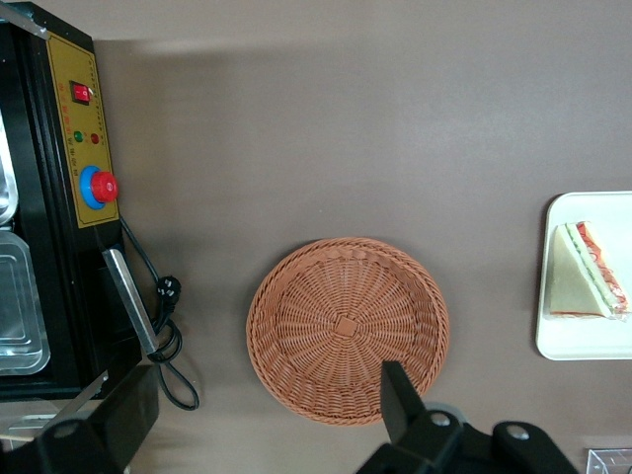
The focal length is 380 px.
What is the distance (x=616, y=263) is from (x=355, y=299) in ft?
1.322

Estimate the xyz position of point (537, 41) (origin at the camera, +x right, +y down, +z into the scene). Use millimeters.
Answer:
(302, -276, 525)

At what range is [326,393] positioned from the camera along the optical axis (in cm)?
60.5

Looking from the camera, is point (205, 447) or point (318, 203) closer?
point (318, 203)

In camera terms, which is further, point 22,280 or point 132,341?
point 132,341

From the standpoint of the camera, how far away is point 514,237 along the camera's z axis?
1.894 feet

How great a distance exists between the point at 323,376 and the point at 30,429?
42.1 cm

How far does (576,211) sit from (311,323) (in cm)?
43.0

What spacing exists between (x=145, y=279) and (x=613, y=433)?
0.803 meters

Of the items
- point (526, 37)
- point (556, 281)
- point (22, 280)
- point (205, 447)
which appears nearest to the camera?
point (22, 280)

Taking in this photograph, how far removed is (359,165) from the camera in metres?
0.560

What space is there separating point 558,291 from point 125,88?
70.0 centimetres

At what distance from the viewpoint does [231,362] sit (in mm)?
622

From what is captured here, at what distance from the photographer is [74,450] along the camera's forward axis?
0.094 metres

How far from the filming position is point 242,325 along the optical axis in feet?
1.998

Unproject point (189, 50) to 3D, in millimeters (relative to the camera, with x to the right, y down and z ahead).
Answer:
(-182, -269, 534)

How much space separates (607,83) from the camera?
533mm

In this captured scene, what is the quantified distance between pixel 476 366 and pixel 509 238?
0.702 feet

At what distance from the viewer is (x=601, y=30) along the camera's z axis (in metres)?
0.521

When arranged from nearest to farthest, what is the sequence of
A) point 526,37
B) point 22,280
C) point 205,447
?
point 22,280
point 526,37
point 205,447

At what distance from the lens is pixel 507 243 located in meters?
0.579

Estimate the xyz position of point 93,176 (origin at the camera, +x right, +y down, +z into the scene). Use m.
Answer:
(-0.293, -0.086, 0.495)

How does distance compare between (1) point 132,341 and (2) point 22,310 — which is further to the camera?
(1) point 132,341
